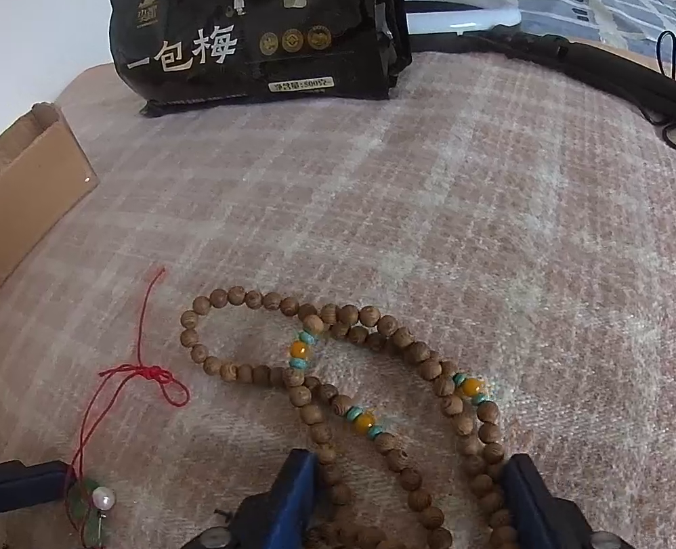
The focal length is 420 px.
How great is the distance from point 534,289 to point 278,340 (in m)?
0.094

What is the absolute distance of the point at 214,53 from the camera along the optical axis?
269 mm

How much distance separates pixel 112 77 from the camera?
48.9 cm

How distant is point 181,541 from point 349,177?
17.0 cm

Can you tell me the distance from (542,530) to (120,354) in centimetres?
16.8

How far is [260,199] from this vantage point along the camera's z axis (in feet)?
0.668

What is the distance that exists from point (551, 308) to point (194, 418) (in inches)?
5.20

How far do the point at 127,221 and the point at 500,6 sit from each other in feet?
1.266

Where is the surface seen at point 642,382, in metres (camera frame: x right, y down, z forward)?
(0.099, 0.032, 0.107)

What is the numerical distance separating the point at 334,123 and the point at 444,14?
0.532 ft

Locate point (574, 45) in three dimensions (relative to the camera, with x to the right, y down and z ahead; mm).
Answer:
(166, -186, 247)

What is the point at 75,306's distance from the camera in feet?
0.620

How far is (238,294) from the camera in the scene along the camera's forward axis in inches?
5.99

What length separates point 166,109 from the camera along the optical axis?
32.8 cm

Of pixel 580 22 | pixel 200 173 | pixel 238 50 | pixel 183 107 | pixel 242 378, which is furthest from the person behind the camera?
pixel 580 22

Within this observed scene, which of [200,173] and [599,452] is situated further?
[200,173]

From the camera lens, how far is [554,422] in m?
0.107

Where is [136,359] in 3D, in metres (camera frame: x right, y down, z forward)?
(-0.085, 0.031, 0.157)

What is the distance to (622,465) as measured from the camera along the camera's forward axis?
9.2cm

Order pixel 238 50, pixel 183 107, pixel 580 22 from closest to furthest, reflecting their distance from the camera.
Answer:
1. pixel 238 50
2. pixel 183 107
3. pixel 580 22

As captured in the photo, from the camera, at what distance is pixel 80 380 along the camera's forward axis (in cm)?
15.7

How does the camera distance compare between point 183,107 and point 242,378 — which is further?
point 183,107

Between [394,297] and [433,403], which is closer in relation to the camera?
[433,403]
